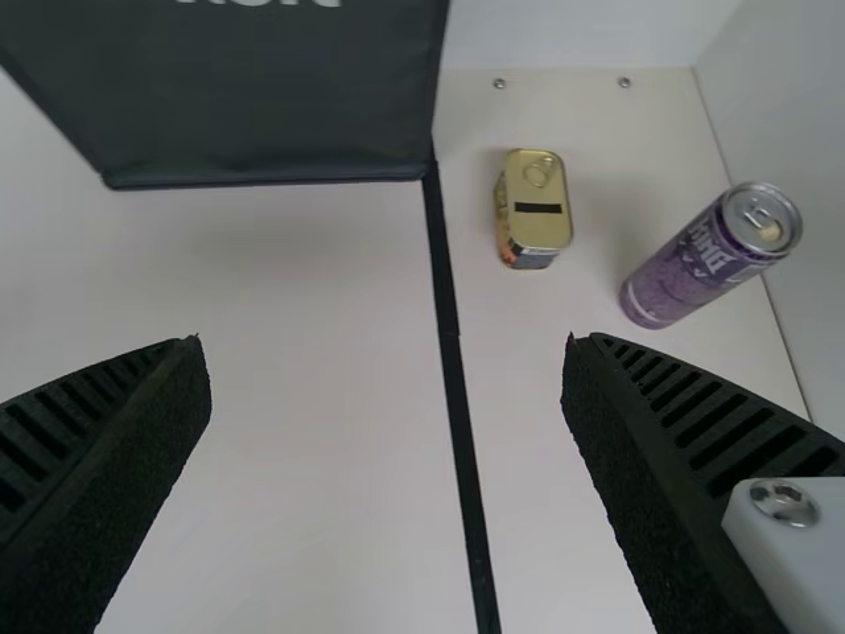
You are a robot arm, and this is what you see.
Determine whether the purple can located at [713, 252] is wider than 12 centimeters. No
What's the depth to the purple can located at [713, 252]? Approx. 349 millimeters
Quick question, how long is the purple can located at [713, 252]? Approx. 154 millimeters
